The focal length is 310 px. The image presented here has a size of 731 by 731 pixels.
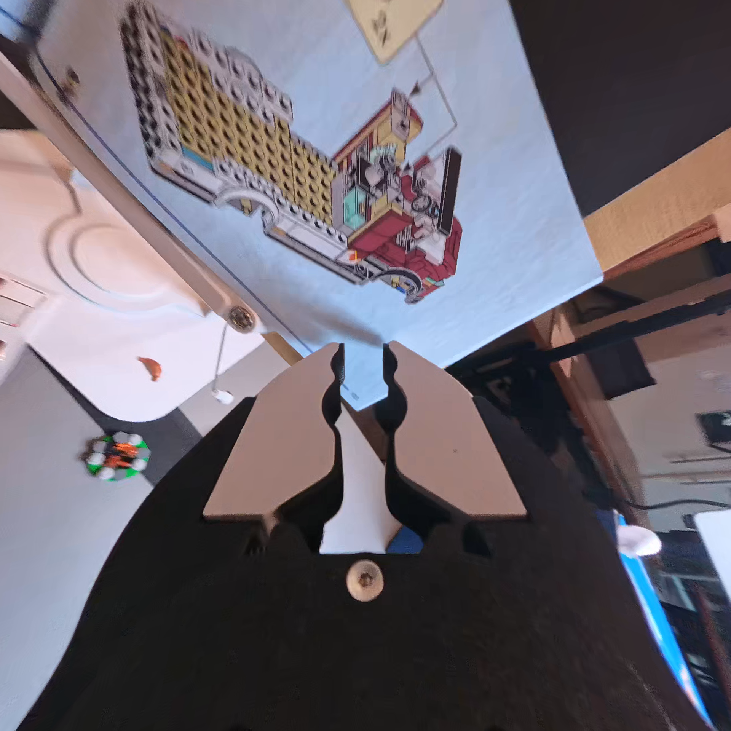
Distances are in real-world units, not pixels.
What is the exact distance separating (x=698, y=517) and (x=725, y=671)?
300.0 cm

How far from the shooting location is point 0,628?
0.162m

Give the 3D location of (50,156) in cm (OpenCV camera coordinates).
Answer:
(-24.6, -16.3, 24.0)

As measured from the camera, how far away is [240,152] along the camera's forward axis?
0.110 m

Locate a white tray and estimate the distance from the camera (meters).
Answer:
(98, 316), 0.231 meters

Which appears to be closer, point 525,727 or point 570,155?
point 525,727

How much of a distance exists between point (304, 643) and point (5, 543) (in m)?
0.239

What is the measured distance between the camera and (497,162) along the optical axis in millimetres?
109

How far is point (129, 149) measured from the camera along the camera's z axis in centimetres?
11.1

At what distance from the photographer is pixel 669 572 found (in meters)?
2.418

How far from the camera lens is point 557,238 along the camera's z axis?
122 mm

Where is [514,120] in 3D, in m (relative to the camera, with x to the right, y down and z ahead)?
(0.050, -0.082, 0.103)

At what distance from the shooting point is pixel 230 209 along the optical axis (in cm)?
12.1

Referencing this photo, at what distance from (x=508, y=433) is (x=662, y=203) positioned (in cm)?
11.0

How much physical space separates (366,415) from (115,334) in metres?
0.340

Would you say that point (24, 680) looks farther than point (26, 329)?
No

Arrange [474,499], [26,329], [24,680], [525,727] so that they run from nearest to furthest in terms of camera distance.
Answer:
[525,727] < [474,499] < [24,680] < [26,329]

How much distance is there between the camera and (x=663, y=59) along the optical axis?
0.094 metres
